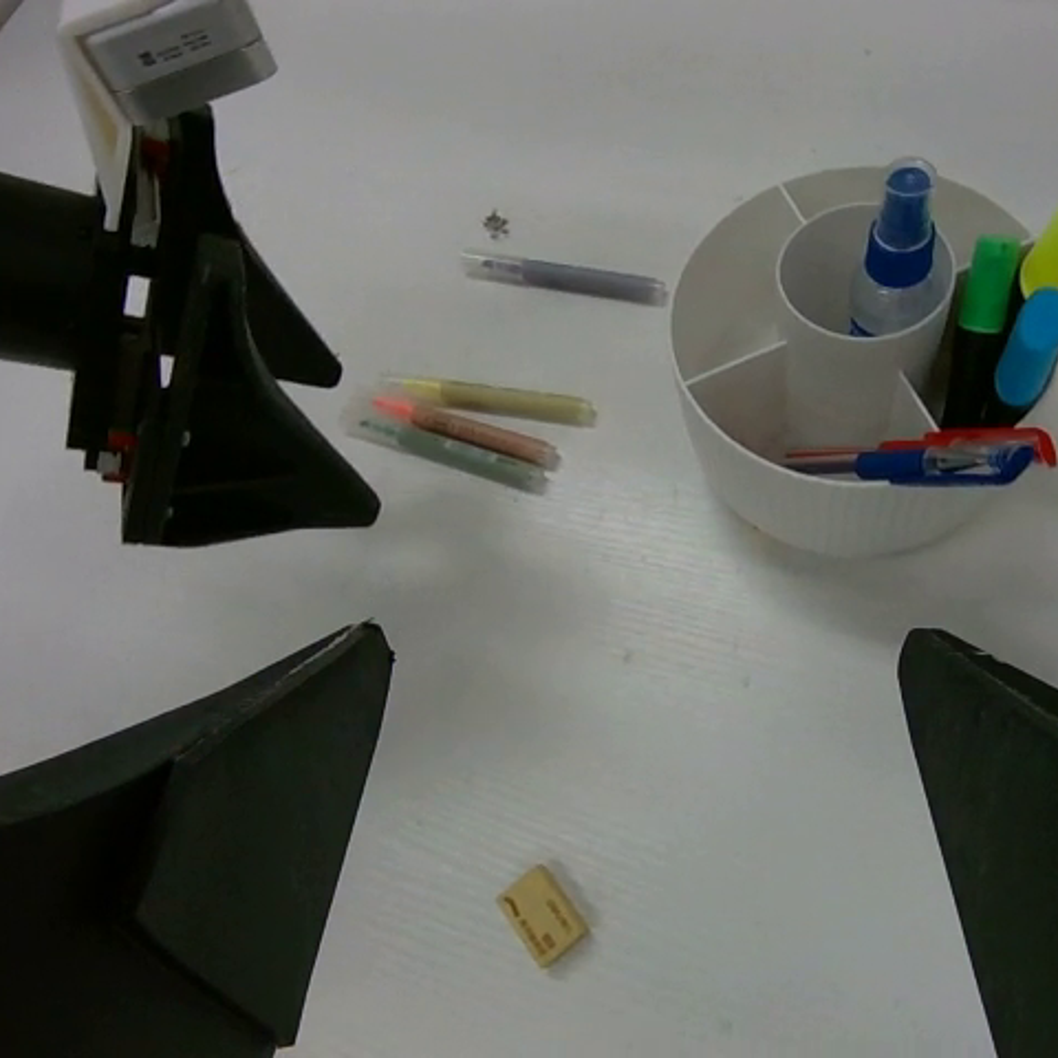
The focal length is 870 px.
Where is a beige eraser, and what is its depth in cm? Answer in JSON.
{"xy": [536, 904], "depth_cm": 34.0}
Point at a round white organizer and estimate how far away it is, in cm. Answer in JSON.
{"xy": [730, 318], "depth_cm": 38.3}
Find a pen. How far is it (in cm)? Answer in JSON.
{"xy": [481, 265], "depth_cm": 48.4}
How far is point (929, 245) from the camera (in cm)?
28.9
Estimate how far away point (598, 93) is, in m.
0.53
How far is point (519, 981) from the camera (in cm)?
34.0
